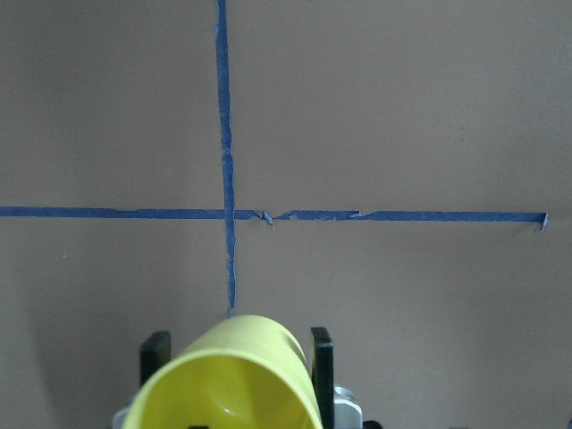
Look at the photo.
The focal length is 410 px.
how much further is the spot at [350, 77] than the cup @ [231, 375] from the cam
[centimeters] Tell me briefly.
17.9 cm farther.
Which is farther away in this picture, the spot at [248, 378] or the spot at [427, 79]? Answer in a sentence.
The spot at [427, 79] is deeper.
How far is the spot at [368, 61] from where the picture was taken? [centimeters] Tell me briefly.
35.6 cm or so.
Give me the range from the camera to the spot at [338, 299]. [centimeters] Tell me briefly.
Approximately 42.7 cm.
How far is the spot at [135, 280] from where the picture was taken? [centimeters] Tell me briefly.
Looks like 41.9 cm.
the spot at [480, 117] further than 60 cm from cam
no
